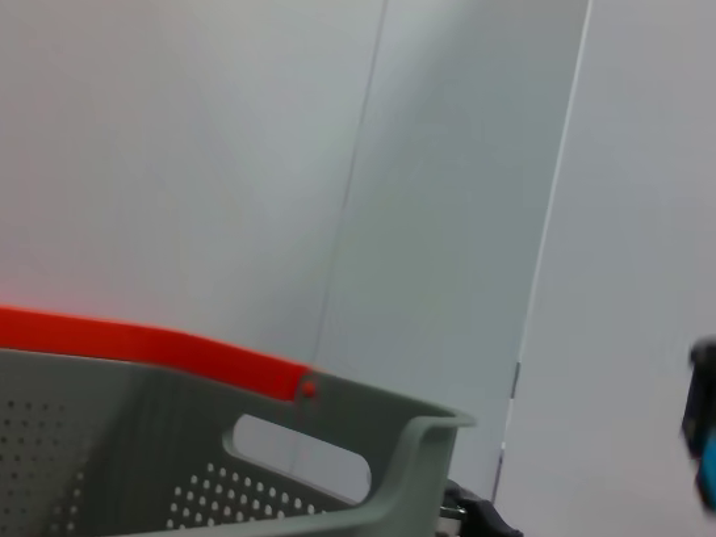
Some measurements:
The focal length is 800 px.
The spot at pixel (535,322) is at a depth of 97.4 cm.
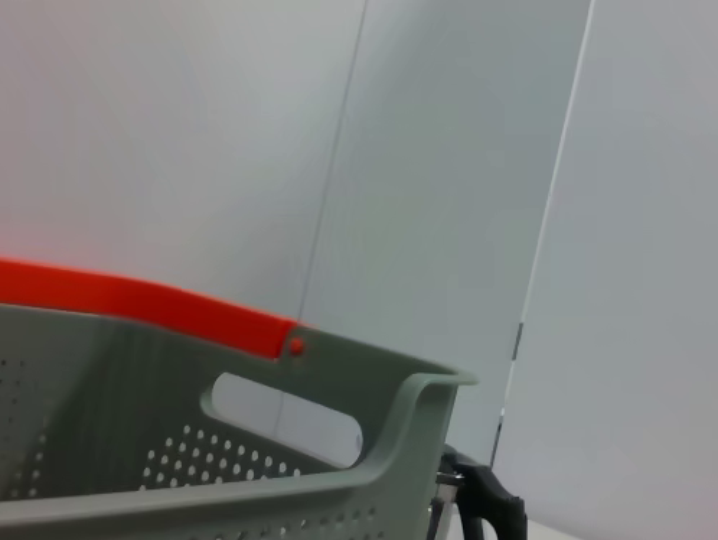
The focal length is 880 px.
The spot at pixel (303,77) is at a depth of 62.9 cm.
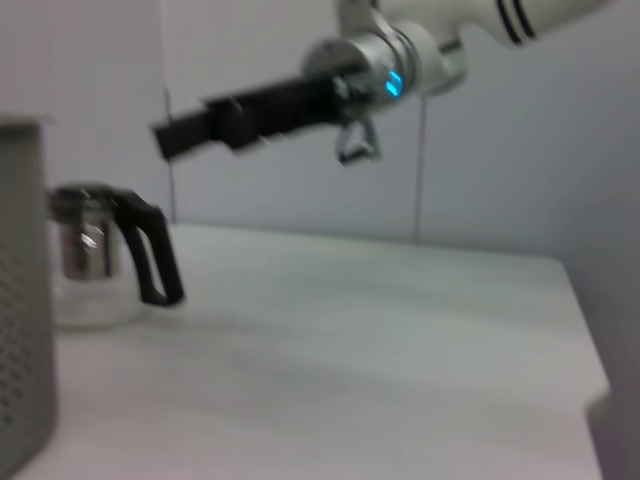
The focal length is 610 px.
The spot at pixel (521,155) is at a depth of 84.2 cm.
